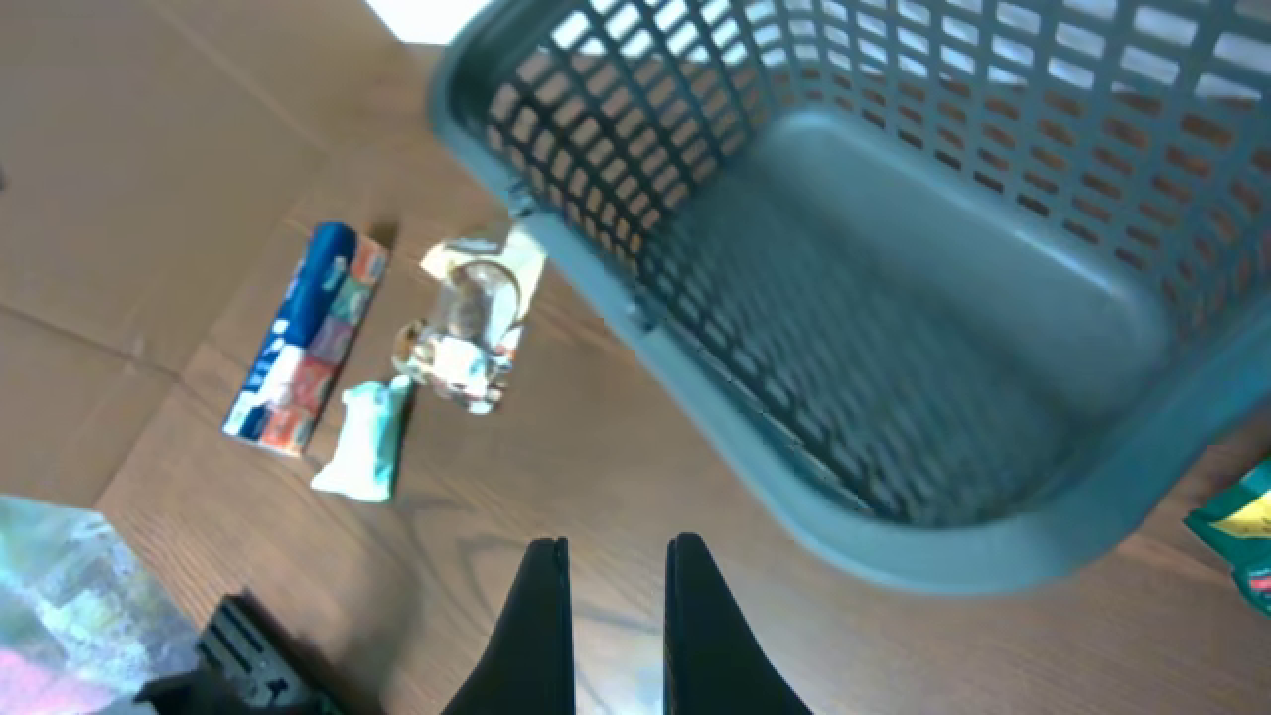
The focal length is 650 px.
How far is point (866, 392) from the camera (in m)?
0.47
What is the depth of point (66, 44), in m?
0.71
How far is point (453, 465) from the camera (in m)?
0.63
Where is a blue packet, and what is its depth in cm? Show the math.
Pixel: (296, 326)
Endpoints: (259, 446), (357, 231)
Span in the image = sqrt((357 - 259)^2 + (446 - 231)^2) = 236 px
Actual span ≈ 26.4 cm
Depth = focal length * actual span / span in the image = 650 * 26.4 / 236 = 72.7 cm
